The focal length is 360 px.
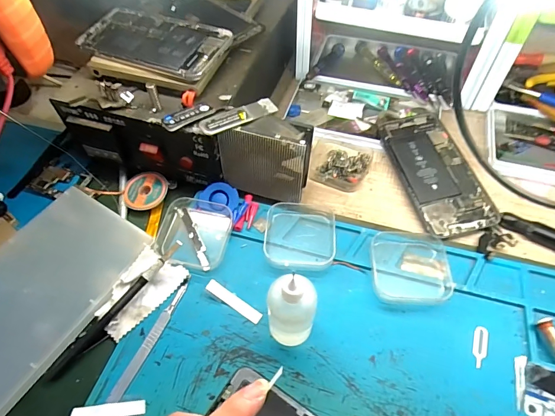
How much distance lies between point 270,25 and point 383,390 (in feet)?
1.180

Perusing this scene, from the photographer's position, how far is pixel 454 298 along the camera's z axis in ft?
1.003

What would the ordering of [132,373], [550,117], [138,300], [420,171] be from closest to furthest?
1. [132,373]
2. [138,300]
3. [420,171]
4. [550,117]

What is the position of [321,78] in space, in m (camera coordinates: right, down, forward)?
(0.056, -0.166, 0.468)

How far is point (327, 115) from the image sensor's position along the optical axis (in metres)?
0.443

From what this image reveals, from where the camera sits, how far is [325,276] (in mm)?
320

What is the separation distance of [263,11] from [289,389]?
0.366 meters

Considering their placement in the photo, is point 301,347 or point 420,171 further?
point 420,171

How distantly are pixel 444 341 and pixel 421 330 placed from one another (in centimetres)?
1.8

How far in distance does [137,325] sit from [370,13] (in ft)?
1.294

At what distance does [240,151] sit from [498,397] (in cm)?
27.5

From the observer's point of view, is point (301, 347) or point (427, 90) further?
point (427, 90)

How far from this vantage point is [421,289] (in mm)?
304

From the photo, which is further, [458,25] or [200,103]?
[458,25]

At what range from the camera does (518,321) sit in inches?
11.57

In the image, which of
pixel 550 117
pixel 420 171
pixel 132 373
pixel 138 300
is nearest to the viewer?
pixel 132 373

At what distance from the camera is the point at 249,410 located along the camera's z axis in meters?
0.187

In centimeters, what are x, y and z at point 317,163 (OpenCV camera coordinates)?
(4.4, -4.9, 40.6)

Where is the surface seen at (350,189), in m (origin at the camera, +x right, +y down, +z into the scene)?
(0.076, -0.019, 0.380)

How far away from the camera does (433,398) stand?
0.265 metres

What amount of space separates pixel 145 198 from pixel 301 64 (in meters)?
0.256

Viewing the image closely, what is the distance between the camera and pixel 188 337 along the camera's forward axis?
291mm

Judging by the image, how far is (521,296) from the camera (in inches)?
11.97
